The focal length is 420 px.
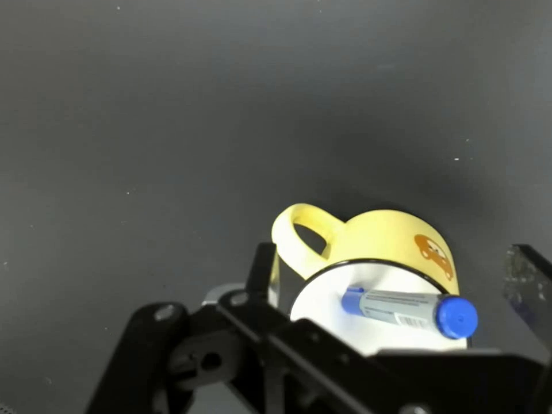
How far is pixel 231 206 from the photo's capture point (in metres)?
0.32

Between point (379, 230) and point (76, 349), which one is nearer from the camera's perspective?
point (379, 230)

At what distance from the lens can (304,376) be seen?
83 millimetres

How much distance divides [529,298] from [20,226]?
16.01 inches

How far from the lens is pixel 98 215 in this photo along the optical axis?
36.3 cm

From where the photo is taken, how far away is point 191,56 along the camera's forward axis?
0.29m

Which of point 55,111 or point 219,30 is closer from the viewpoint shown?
point 219,30

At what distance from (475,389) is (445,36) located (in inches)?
8.22

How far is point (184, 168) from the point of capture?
0.32 meters

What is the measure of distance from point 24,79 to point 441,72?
11.91 inches

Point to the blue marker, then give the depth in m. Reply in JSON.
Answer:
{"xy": [402, 310], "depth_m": 0.201}

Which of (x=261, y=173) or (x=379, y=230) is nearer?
(x=379, y=230)

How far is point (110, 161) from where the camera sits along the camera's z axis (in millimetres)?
340

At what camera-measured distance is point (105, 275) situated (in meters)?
0.39

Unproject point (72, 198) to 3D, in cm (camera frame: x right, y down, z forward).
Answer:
(-16.7, -0.7, 36.6)

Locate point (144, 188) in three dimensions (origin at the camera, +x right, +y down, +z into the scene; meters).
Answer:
(-0.102, -0.014, 0.339)

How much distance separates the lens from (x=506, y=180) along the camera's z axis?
0.25 meters

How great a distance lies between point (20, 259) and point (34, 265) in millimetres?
15
